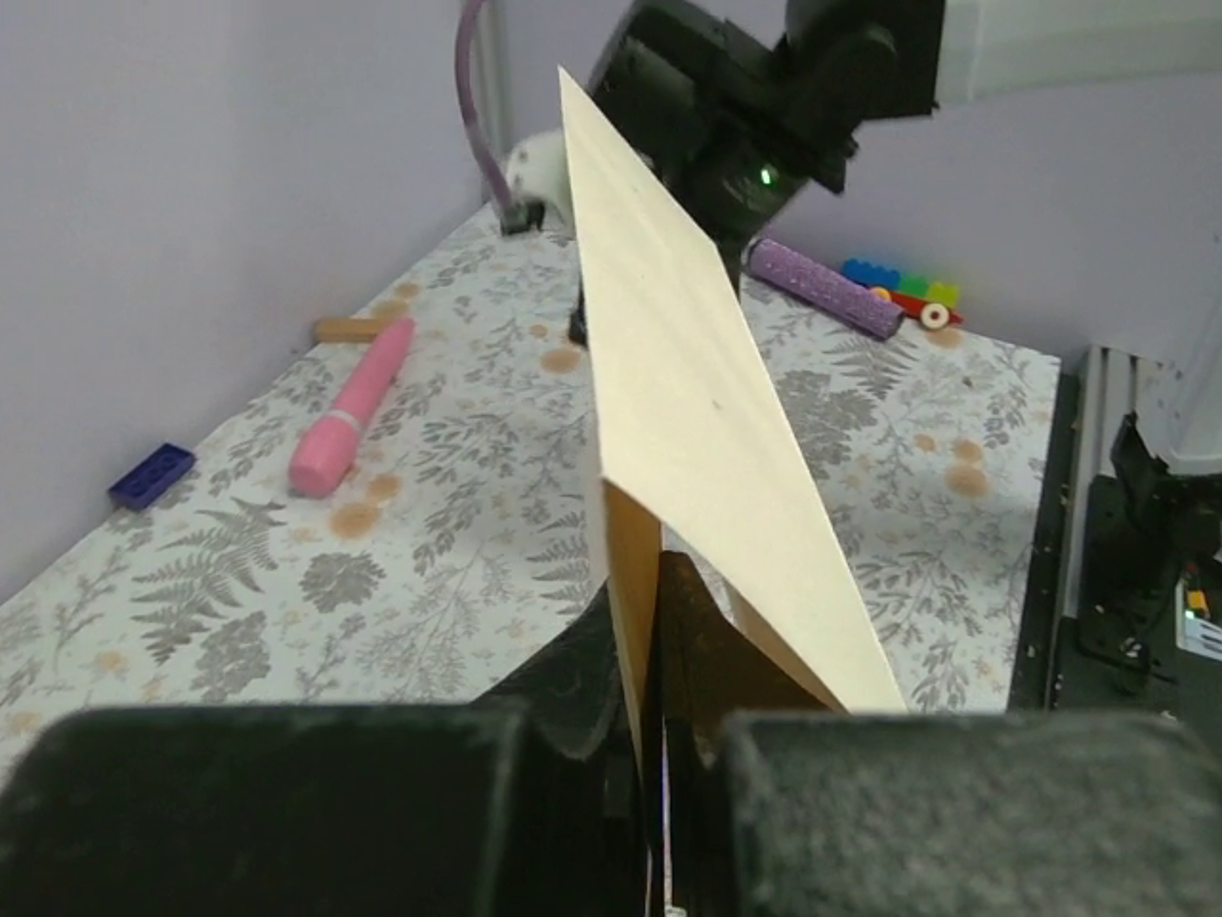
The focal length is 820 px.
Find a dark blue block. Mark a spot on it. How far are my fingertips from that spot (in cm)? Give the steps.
Where the fingertips would meet: pixel (656, 571), depth ≈ 14.9 cm
Dark blue block: pixel (138, 488), depth ≈ 66.7 cm
Ahead = object depth - fingertip depth = 66.7 - 14.9 = 51.8 cm
Right of the fingertips ≈ -43.2 cm
Down from the fingertips ≈ -0.2 cm
Straight-line distance = sqrt(ahead^2 + right^2 + down^2) = sqrt(51.8^2 + (-43.2)^2 + (-0.2)^2) = 67.5 cm
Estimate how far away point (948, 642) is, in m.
0.620
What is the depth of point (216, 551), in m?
0.646
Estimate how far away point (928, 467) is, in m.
0.750
